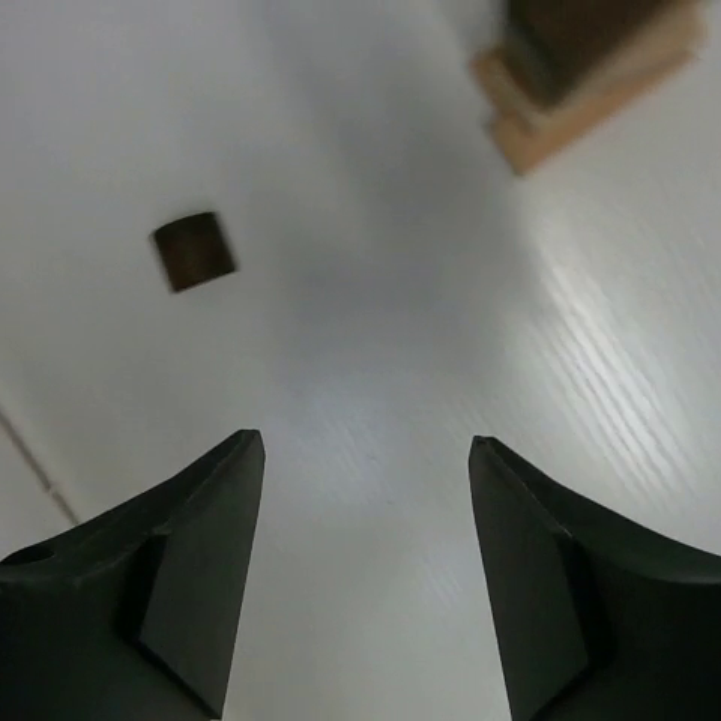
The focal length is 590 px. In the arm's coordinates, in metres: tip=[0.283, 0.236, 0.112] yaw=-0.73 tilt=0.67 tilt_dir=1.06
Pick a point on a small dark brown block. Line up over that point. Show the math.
Small dark brown block: at (196, 254)
Going straight down, the gripper lands at: (410, 359)
Offset right in the picture ≈ -0.099 m
Offset up in the picture ≈ 0.048 m
Picture right, in the arm's axes = (cos(yaw), sin(yaw)) = (cos(-0.73), sin(-0.73)) = (0.745, -0.667)
Picture up, in the arm's axes = (-sin(yaw), cos(yaw)) = (0.667, 0.745)
Move = offset right · picture right + offset up · picture up = -0.099 · (0.745, -0.667) + 0.048 · (0.667, 0.745) = (-0.042, 0.102) m
New position = tip + move = (0.283, 0.236) + (-0.042, 0.102) = (0.241, 0.338) m
Distance to move = √((-0.042)² + 0.102²) = 0.110 m
Lined up to begin with (within 0.02 m)? 0.110 ≥ 0.02, so no
